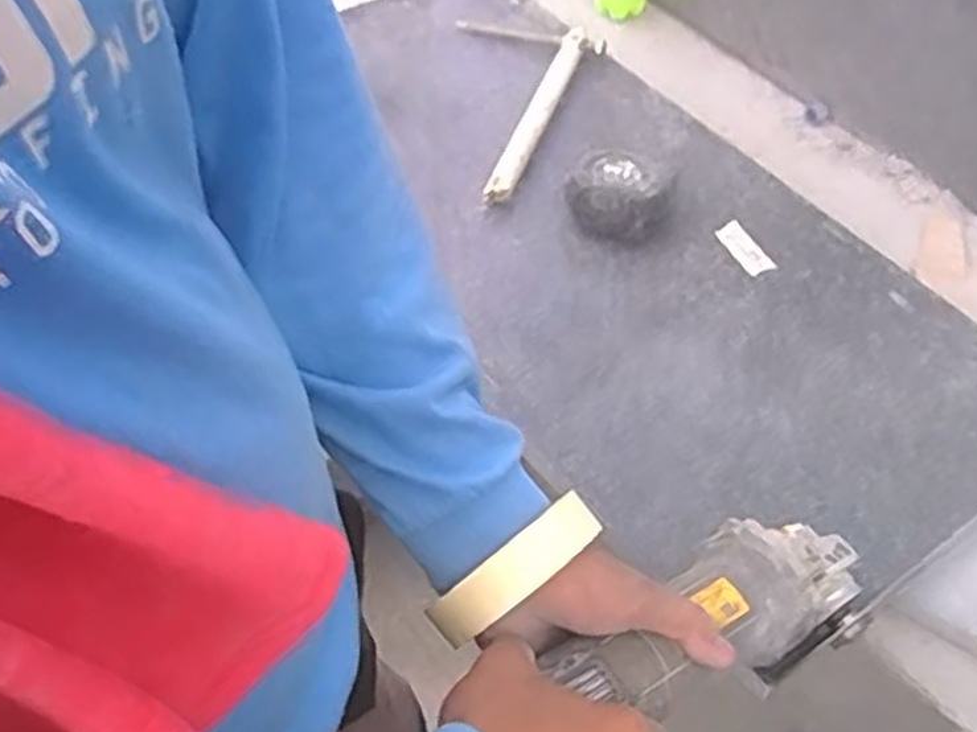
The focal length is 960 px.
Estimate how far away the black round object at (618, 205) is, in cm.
78.2
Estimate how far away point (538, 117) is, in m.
0.85
